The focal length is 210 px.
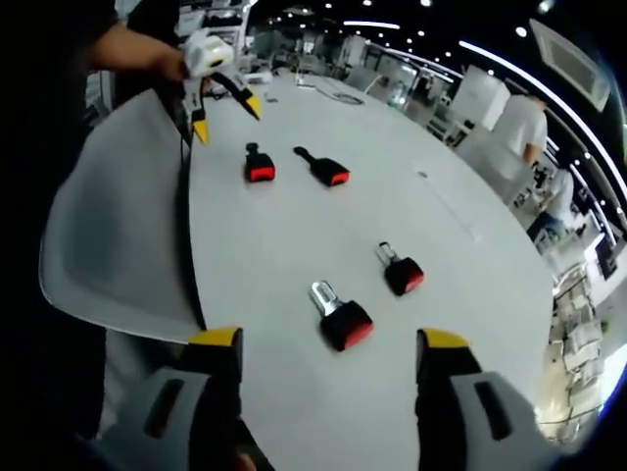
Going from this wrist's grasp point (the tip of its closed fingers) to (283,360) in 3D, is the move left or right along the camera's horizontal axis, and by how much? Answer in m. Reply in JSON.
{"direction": "left", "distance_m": 0.044}

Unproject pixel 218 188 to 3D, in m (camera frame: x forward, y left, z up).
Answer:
(0.325, 0.178, 0.088)

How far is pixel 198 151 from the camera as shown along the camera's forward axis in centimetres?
38.3

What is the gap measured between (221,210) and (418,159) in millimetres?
640

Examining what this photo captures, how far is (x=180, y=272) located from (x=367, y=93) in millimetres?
1784

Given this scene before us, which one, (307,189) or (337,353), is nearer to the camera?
(337,353)

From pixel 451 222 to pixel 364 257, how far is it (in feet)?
0.964

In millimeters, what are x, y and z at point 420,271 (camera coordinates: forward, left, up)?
(279, -149, -47)

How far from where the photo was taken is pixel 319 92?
935 millimetres

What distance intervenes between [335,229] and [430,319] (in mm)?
207

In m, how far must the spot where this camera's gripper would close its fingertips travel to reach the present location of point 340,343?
0.100

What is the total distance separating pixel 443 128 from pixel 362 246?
3930mm

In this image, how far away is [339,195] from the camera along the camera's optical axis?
38.4 centimetres

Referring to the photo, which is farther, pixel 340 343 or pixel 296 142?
pixel 296 142

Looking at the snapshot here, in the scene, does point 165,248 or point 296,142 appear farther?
point 296,142

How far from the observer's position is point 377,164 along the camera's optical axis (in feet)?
1.665

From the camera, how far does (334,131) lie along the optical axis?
0.580 m

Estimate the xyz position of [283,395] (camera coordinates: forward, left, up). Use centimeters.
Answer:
(17.0, 3.8, -16.4)

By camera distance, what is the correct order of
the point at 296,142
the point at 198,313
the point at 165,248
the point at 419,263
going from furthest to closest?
the point at 296,142 > the point at 419,263 > the point at 165,248 > the point at 198,313

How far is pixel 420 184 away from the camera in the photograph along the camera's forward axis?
19.82 inches

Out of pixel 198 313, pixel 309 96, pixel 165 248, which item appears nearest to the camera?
pixel 198 313

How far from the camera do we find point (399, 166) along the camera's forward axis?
0.539 meters

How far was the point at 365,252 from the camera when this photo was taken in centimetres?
31.4

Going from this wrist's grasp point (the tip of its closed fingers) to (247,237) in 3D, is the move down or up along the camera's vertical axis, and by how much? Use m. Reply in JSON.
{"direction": "up", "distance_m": 0.064}

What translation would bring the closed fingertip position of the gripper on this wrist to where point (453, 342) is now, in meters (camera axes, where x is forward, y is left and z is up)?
(-0.048, -0.061, 0.011)

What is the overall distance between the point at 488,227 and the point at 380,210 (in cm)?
42.9

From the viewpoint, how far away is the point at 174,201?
289 millimetres
